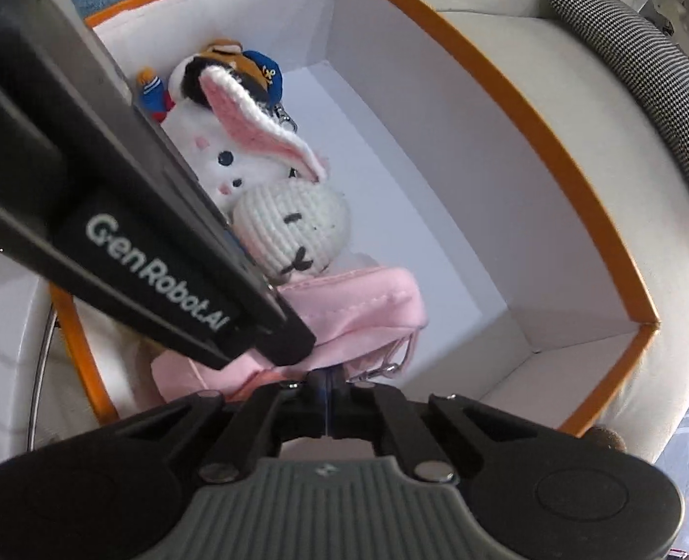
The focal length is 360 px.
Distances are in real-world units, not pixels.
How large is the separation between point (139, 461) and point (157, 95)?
19.9 centimetres

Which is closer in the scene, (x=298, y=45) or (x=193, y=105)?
(x=193, y=105)

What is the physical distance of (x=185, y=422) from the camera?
0.231ft

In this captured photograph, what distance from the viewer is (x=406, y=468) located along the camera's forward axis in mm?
57

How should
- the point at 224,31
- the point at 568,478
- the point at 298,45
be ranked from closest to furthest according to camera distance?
the point at 568,478 → the point at 224,31 → the point at 298,45

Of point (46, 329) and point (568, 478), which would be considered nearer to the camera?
point (568, 478)

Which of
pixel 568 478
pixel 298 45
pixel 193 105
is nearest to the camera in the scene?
pixel 568 478

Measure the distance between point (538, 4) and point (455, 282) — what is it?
1.808 feet

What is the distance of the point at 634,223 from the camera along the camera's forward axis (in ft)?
1.000

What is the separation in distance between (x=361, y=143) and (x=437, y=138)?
0.058 m

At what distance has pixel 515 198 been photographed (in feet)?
0.634

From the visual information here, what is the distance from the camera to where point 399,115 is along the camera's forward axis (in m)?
0.241

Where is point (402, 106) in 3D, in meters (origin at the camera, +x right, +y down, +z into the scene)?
(0.042, -0.120, 0.232)

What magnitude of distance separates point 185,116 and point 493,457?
6.77 inches

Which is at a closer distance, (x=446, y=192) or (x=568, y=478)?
(x=568, y=478)

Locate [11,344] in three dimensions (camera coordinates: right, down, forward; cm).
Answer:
(-21.1, 4.0, 15.8)

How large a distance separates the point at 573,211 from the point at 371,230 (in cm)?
12.8

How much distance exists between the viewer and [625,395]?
251 millimetres

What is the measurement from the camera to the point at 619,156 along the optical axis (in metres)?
0.334

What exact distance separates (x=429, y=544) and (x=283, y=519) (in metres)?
0.020

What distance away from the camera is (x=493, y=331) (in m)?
0.232

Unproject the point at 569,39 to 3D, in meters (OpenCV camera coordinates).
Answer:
(0.365, -0.382, 0.406)

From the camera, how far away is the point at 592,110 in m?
0.351
